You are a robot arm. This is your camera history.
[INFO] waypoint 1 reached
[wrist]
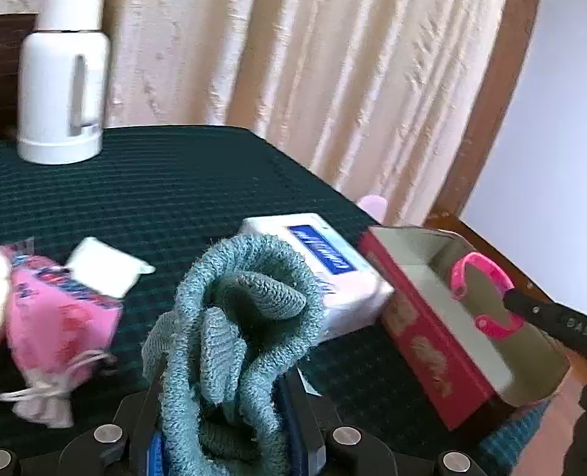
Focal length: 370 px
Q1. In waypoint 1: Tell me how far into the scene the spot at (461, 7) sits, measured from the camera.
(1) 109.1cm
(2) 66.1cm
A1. 1

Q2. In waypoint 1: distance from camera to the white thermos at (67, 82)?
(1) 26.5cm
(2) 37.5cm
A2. 2

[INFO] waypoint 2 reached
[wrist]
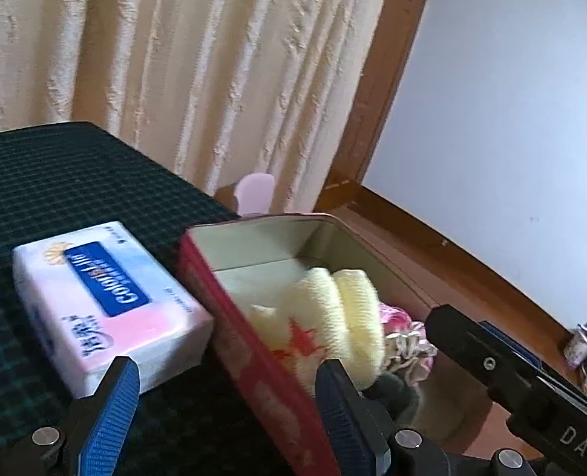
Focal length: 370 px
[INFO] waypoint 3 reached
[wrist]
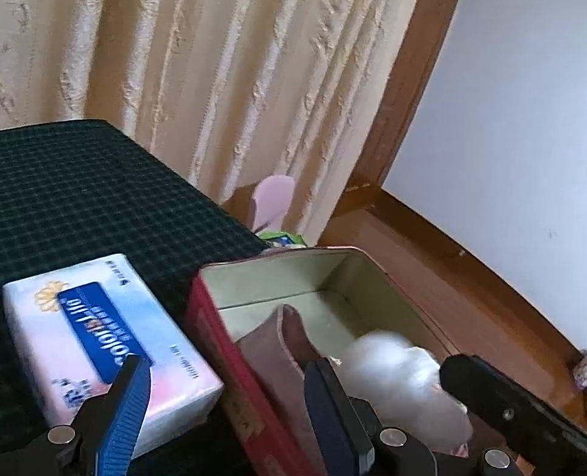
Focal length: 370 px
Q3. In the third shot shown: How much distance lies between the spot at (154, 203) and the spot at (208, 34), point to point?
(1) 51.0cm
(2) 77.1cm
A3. 1

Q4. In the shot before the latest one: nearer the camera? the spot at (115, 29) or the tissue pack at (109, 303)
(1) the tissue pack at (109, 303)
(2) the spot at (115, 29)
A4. 1

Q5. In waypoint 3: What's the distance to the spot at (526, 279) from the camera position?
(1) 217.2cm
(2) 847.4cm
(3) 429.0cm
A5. 1

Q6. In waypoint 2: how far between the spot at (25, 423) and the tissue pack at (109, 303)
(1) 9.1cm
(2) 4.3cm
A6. 1

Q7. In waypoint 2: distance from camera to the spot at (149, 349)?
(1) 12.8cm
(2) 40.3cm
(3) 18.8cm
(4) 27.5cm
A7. 3

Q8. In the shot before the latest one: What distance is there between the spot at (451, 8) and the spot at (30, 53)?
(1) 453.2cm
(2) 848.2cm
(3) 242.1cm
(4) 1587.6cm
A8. 3

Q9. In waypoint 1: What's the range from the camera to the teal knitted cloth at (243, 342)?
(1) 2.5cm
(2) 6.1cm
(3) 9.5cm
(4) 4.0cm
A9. 3

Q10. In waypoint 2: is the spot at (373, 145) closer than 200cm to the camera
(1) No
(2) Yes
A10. 1

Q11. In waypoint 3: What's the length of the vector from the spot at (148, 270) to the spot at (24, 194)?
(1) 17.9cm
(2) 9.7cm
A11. 1

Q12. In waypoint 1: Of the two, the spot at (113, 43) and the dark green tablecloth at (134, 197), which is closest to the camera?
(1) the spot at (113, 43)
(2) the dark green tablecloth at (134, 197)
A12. 2

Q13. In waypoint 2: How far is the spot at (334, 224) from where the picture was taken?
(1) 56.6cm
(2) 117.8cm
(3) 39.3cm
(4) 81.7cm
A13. 3

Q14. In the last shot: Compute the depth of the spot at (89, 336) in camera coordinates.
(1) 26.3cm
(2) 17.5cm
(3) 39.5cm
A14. 2

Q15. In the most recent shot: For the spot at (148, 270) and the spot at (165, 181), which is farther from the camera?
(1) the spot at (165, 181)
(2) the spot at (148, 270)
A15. 1

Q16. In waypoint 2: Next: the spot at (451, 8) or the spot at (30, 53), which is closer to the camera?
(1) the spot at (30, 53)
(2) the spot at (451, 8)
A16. 1

